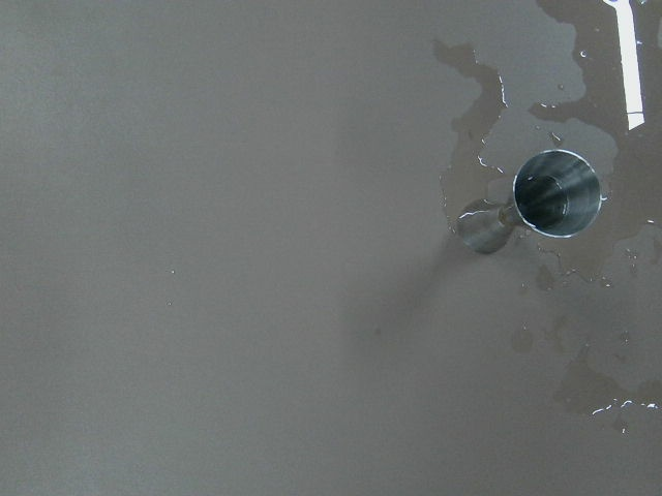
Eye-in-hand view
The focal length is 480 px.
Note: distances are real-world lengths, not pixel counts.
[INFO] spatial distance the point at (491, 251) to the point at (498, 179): 2.2 inches
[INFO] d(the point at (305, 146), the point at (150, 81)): 5.2 inches
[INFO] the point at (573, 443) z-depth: 13.9 inches
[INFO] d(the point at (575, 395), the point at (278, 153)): 11.3 inches
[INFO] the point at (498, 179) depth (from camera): 14.6 inches
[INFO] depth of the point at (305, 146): 14.7 inches
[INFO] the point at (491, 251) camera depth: 14.4 inches
